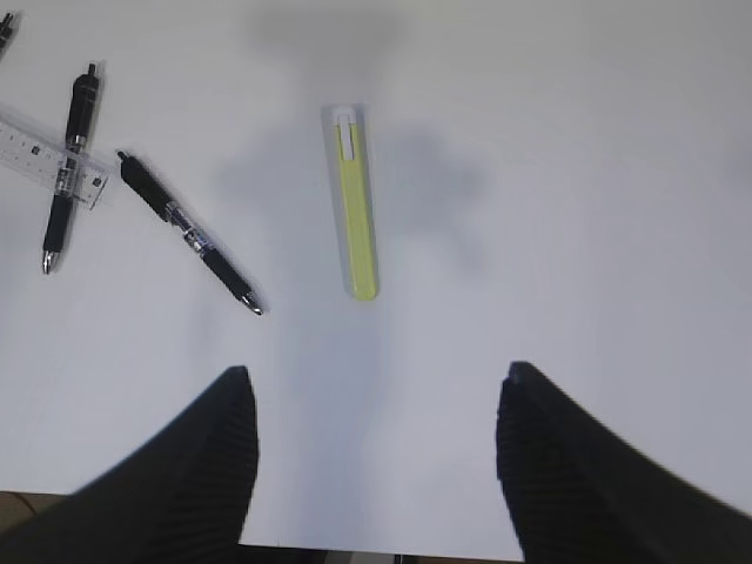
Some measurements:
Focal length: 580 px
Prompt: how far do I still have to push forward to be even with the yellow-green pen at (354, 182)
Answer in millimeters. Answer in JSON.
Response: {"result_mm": 263}

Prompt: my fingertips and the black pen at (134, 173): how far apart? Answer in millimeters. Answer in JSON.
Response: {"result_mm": 325}

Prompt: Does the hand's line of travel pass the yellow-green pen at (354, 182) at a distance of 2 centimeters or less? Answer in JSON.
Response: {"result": false}

